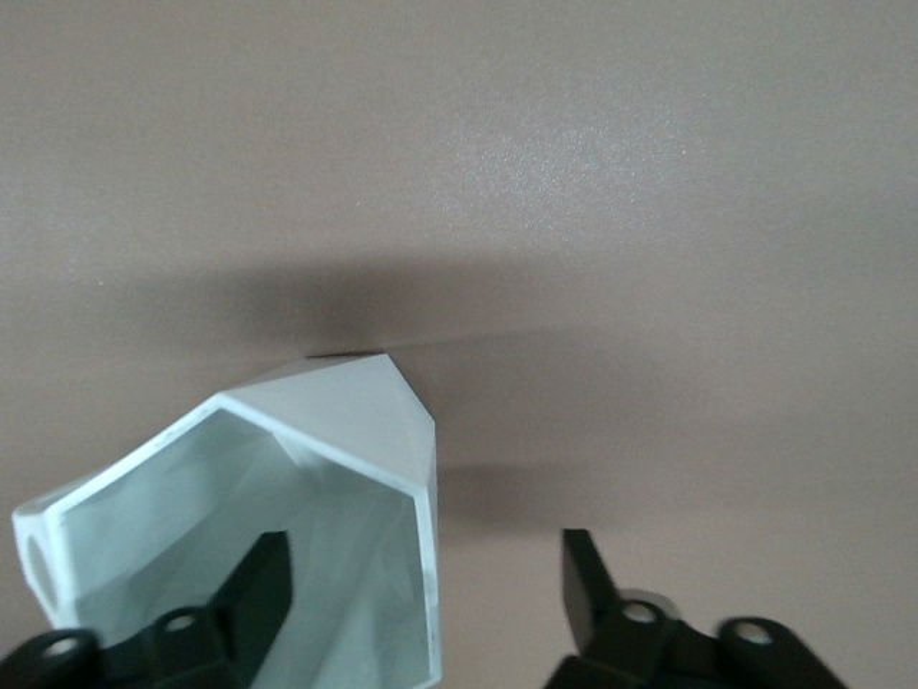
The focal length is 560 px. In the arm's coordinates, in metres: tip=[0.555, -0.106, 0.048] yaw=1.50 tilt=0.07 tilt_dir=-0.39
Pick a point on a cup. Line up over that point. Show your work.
Cup: at (346, 432)
Where the gripper would land: (426, 548)
Gap right in the picture: about -0.016 m
Gap up in the picture: about 0.045 m
Picture right, in the arm's axes = (cos(yaw), sin(yaw)) = (cos(1.50), sin(1.50)) = (0.071, 0.997)
Picture up, in the arm's axes = (-sin(yaw), cos(yaw)) = (-0.997, 0.071)
Move = gap right * picture right + gap up * picture up = -0.016 * (0.071, 0.997) + 0.045 * (-0.997, 0.071) = (-0.046, -0.013) m
Target = tip + move = (0.555, -0.106) + (-0.046, -0.013) = (0.509, -0.119) m
Length of the move = sqrt((-0.046)^2 + (-0.013)^2) = 0.048 m
Lined up to begin with (within 0.02 m)? 0.048 >= 0.02, so no
